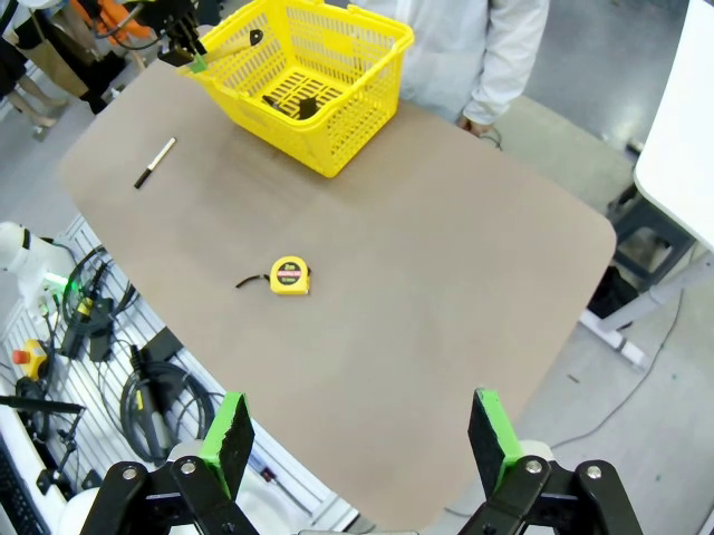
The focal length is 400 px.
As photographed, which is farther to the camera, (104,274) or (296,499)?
(104,274)

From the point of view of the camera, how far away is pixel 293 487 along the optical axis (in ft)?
2.114

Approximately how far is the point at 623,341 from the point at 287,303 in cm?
134.5

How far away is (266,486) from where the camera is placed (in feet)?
2.121

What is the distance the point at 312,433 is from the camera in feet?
1.791

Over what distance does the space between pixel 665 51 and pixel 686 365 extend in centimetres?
213.0

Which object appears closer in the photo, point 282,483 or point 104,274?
point 282,483

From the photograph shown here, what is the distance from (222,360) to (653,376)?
157.3cm

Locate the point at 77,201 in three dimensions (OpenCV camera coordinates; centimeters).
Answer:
(-66.1, -17.8, 78.8)

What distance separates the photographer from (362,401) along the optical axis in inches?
21.72

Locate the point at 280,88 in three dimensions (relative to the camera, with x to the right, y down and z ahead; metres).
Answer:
(-0.160, -0.394, 0.778)

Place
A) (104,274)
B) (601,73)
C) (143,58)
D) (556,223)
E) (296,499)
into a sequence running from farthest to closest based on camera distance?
(143,58), (601,73), (104,274), (296,499), (556,223)

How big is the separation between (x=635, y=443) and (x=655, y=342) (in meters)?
0.415

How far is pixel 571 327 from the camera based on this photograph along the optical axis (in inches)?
21.29

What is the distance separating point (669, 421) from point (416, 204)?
1.466 meters

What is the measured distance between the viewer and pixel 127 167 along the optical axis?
2.588ft

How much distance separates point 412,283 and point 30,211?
2.660m

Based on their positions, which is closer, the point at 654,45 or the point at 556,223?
the point at 556,223

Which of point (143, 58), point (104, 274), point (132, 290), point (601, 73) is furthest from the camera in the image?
point (143, 58)

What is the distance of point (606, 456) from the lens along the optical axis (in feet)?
3.991

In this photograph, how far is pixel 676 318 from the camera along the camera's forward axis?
1.330 m

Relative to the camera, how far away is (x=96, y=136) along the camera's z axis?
860mm

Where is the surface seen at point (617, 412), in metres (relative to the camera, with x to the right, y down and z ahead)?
(0.997, 0.524, 1.264)
